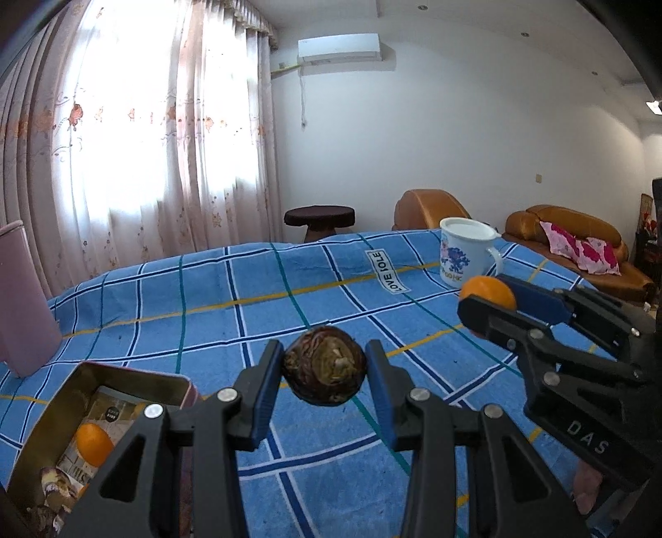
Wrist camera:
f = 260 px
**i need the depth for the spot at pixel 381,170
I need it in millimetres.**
2233 millimetres

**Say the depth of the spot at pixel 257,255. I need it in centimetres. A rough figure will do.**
37 centimetres

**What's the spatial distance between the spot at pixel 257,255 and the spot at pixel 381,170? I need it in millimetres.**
2232 millimetres

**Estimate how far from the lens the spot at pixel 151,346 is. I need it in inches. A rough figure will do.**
10 inches

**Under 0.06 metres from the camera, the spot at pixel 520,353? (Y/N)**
N

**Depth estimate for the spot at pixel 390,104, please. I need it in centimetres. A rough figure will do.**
193 centimetres

